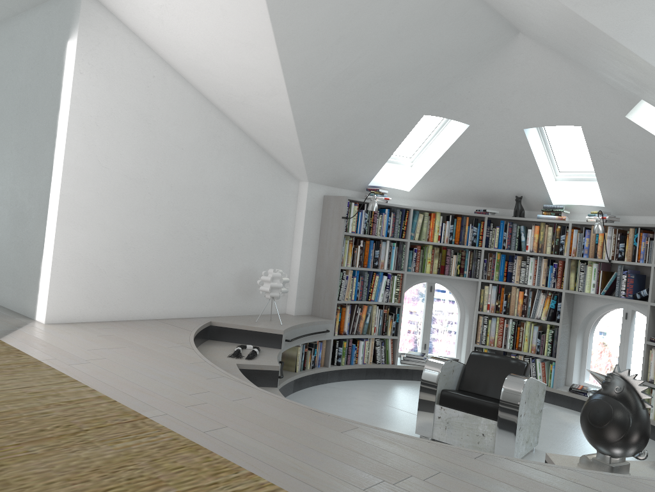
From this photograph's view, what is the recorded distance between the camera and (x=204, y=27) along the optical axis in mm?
4277

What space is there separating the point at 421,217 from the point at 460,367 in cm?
224

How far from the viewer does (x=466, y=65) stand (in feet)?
17.1

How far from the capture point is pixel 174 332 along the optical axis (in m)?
4.55

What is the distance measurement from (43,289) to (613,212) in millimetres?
5760

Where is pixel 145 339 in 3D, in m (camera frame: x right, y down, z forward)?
(-1.34, 0.81, 4.17)

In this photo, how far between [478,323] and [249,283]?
2.86 meters

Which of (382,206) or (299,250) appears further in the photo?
(382,206)

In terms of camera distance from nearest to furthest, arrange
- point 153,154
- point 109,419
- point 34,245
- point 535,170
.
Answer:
point 109,419 < point 34,245 < point 153,154 < point 535,170

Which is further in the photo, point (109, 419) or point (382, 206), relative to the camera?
point (382, 206)

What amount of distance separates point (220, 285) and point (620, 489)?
4021 mm

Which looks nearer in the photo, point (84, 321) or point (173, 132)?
point (84, 321)

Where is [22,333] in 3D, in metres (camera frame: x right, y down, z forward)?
(-2.12, 0.72, 3.93)

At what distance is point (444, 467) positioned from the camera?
2304mm

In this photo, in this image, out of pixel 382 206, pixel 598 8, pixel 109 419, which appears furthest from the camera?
pixel 382 206

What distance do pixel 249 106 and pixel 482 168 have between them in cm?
288

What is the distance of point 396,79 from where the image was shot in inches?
199

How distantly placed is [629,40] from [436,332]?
871 inches

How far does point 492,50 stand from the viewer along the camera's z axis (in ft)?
16.8

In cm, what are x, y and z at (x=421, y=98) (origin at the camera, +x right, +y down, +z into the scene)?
(90, -126, 546)

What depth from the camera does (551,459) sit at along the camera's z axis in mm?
3038

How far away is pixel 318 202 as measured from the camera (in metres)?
6.40

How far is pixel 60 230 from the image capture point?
4.38 m
